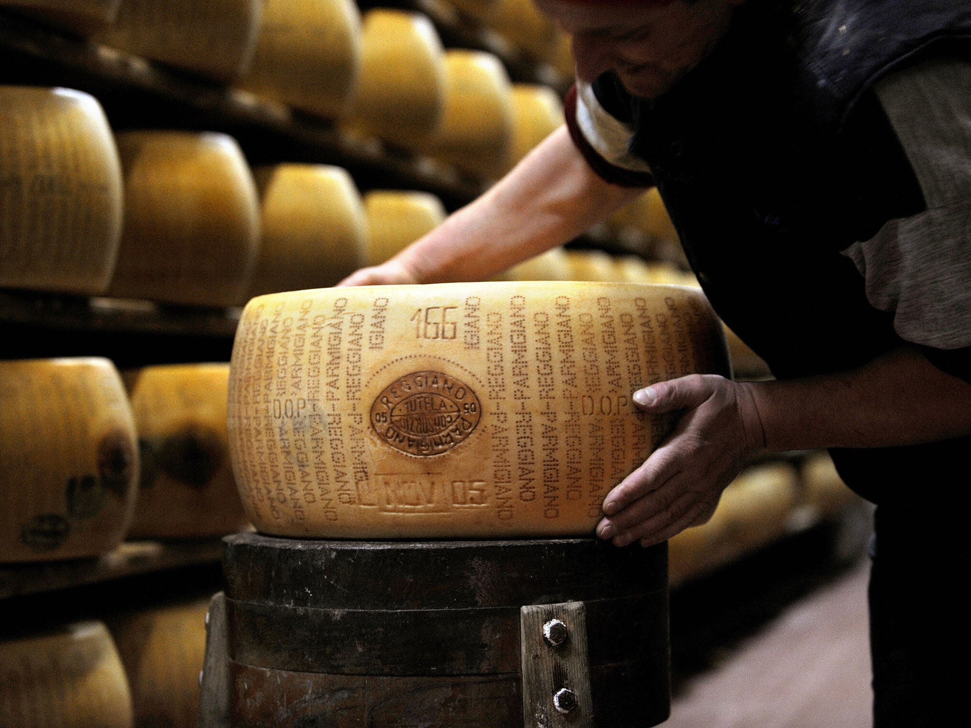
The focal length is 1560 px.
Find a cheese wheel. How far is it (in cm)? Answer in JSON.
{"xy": [451, 403], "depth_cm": 131.5}
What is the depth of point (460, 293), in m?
1.337
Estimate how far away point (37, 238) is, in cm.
183.9
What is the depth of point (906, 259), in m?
1.265
